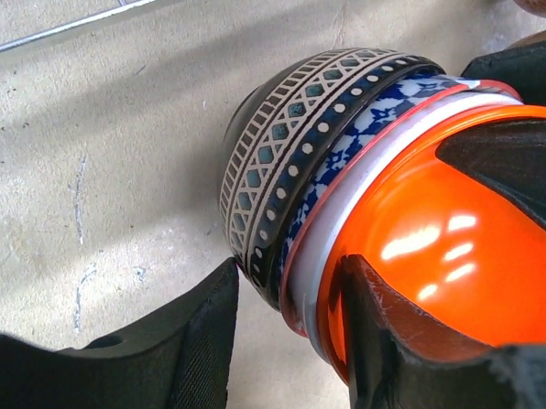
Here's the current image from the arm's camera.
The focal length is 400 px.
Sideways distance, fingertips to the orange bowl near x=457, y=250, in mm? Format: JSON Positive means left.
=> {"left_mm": -68}
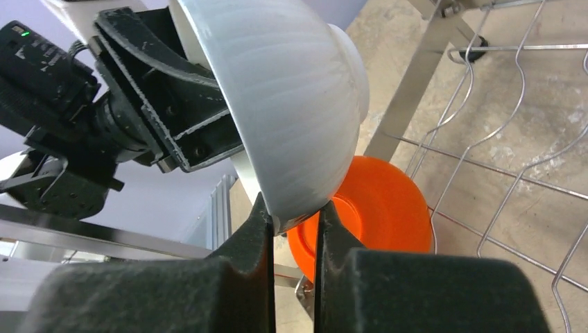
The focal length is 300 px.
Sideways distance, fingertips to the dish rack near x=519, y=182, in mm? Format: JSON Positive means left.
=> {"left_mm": -162}
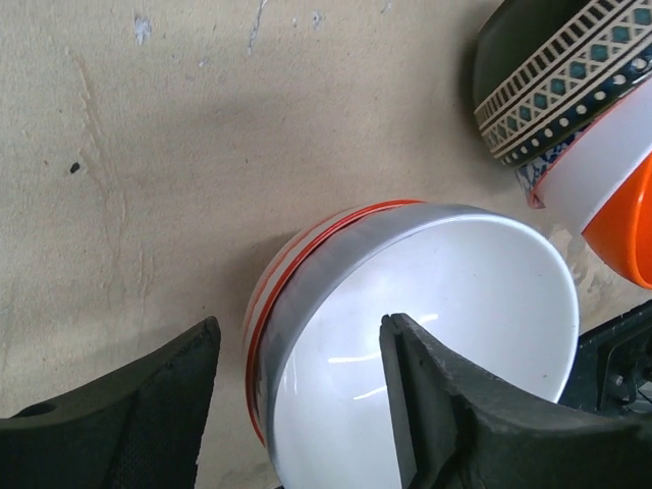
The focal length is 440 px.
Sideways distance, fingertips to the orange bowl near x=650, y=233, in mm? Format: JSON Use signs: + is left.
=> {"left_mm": -177}
